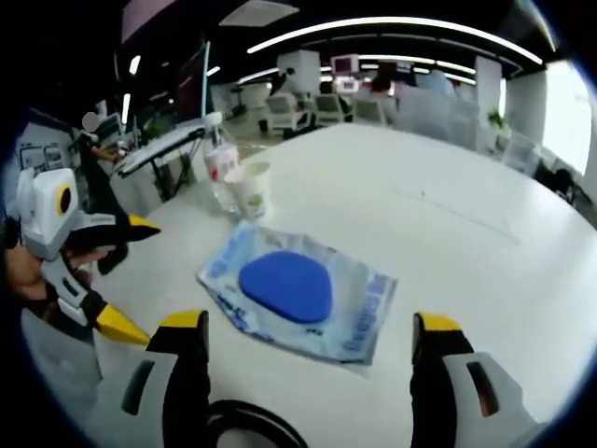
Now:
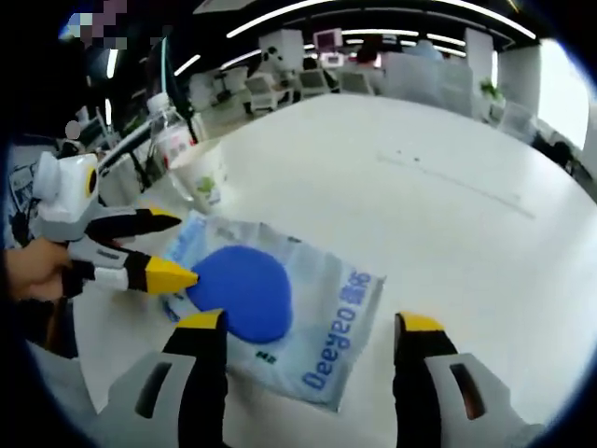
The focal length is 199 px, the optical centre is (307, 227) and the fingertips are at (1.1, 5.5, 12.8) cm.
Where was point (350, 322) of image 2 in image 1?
[376, 306]
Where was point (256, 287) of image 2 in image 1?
[303, 281]
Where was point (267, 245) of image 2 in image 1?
[310, 252]
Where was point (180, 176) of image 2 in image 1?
[233, 191]
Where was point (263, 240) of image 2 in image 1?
[307, 248]
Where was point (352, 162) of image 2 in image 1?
[372, 192]
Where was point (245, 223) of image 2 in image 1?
[289, 234]
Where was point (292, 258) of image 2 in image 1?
[331, 262]
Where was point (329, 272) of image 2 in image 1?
[359, 273]
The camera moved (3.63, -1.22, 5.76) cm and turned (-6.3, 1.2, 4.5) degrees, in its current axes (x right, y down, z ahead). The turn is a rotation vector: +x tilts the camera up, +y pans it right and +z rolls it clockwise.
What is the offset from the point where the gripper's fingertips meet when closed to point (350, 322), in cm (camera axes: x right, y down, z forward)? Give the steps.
Same point in image 1: (376, 306)
Lens distortion: small
With the camera's turn undone = (376, 306) rotated by (6.3, -1.2, -4.5) degrees = (374, 276)
Disparity in y = 276 − 322 = -46 px
Pixels from centre = 276 − 227 = 49 px
Depth = (focal length × move down − pixels from centre × move ahead) / disparity = (199 × (-1.22) − 49 × 5.76) / (-46) = (-242.78 − 282.24) / (-46) = -525.02 / (-46) = 11.4 cm
Right of the camera ≈ 2.8 cm
Down from the camera ≈ 6.1 cm
Offset = (right, down, depth) − fingertips = (2.8, 6.1, 11.4) − (1.1, 5.5, 12.8) = (1.7, 0.6, -1.4) cm
Is that point where the fingertips would close? yes
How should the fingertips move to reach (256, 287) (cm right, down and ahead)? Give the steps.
Same point in image 1: (303, 281)
Lens distortion: too large to triangulate
Depth ≈ 14.5 cm
Right of the camera ≈ -4.0 cm
Down from the camera ≈ 4.6 cm
Offset = (right, down, depth) − fingertips = (-4.0, 4.6, 14.5) − (1.1, 5.5, 12.8) = (-5.1, -0.9, 1.7) cm
Is that point where the fingertips would close? no
